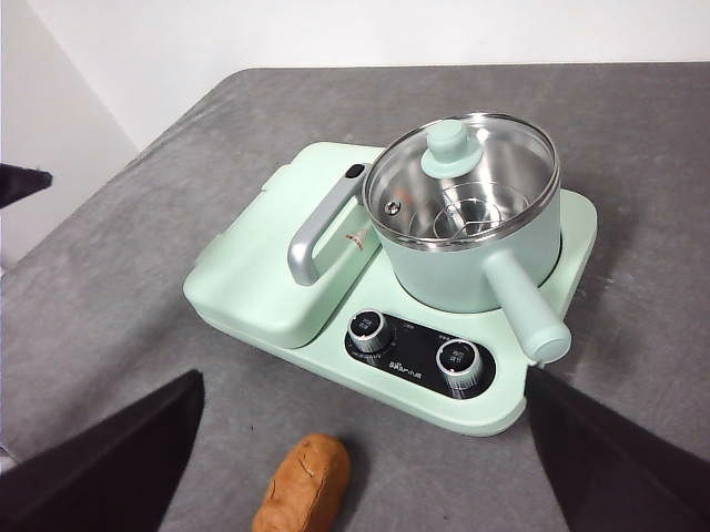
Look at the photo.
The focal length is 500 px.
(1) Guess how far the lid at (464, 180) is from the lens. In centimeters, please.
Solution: Around 41.3 centimeters.
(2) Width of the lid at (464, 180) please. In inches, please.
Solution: 3.9 inches wide.
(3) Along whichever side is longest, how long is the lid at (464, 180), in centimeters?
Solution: 14.9 centimeters, roughly.
